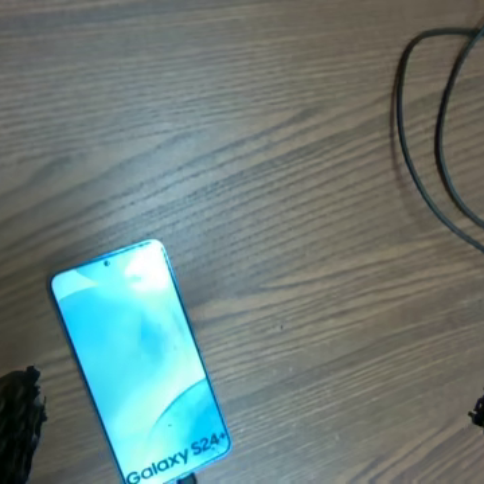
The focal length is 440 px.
Give the straight-line distance between the phone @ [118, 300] and the tool tip.
1. 20.3 cm
2. 2.1 cm
3. 4.5 cm
4. 9.5 cm

1

